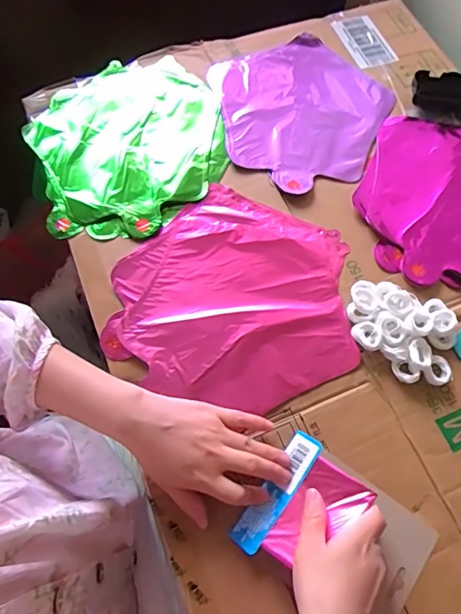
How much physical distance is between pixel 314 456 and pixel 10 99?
1.004 m

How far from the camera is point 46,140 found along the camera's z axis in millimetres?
578

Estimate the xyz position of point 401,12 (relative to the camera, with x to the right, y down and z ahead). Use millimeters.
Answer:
(256, -441, 691)

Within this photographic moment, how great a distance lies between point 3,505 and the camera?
0.302m

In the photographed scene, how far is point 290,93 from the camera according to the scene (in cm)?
62.2

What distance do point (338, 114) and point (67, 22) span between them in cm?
57.6

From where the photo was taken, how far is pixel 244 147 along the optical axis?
0.573 meters

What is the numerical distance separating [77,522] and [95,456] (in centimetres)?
22.3

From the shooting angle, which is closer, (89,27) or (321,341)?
(321,341)

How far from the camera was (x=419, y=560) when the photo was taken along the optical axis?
1.339 feet

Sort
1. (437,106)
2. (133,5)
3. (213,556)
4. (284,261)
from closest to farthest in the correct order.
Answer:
(213,556) → (284,261) → (437,106) → (133,5)

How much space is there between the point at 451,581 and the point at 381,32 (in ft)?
2.311

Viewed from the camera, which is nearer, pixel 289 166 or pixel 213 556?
pixel 213 556

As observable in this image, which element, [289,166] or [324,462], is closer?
[324,462]

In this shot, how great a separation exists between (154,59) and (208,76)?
91 mm

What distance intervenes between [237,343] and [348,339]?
0.383 ft

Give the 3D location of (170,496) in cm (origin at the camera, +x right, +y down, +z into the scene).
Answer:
(-5.4, 17.1, 41.7)

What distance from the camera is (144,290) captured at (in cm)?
49.7

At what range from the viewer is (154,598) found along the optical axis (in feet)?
1.654

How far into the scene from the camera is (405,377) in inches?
18.08

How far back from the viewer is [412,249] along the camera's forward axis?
52.7 centimetres

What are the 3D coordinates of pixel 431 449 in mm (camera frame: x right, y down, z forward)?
(193, 137, 444)

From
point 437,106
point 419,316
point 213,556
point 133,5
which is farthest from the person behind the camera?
point 133,5
